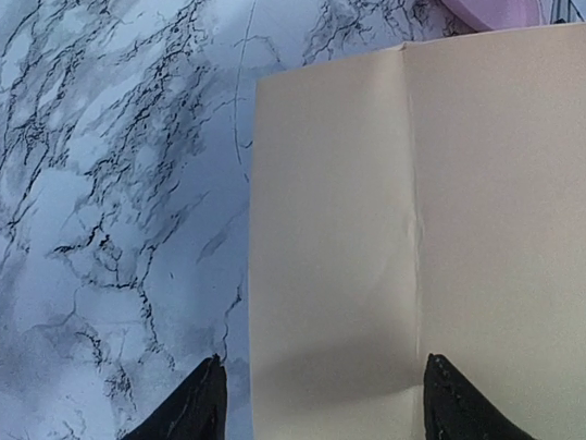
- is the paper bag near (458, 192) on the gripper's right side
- yes
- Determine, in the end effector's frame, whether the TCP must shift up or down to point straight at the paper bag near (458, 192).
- Shift up.
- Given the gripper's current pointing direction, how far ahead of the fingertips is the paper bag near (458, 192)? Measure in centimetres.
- 2 centimetres from the fingertips.
